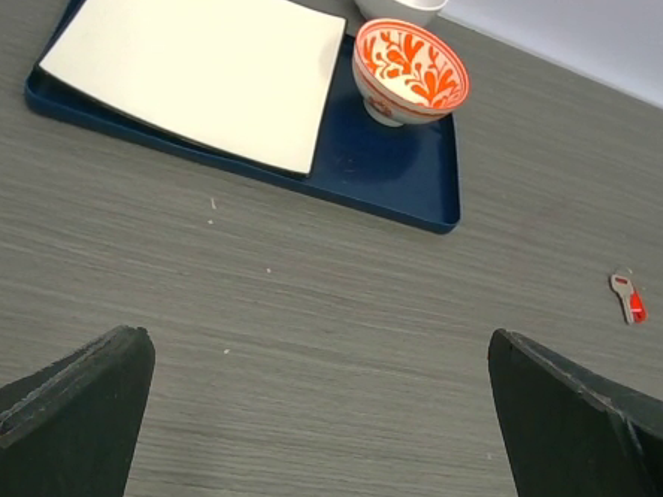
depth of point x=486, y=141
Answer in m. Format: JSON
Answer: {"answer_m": 0.610}
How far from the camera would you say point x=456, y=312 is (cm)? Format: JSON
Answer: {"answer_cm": 47.3}
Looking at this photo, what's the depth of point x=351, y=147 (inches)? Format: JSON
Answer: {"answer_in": 20.6}
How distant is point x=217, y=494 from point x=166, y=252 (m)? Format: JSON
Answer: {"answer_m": 0.162}
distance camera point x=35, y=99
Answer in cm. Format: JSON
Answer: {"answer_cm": 41.0}
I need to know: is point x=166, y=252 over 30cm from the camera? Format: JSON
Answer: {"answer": true}
